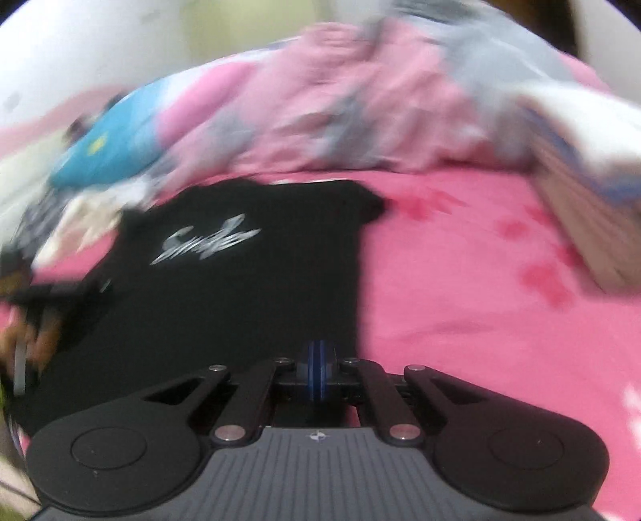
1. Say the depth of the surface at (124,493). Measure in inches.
1.3
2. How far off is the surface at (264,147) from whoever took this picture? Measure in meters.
0.598
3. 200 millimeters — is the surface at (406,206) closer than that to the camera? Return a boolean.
false
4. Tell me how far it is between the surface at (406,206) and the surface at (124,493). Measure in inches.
15.1
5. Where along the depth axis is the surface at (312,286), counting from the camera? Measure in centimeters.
25.8
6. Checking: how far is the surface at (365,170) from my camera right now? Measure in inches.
19.2
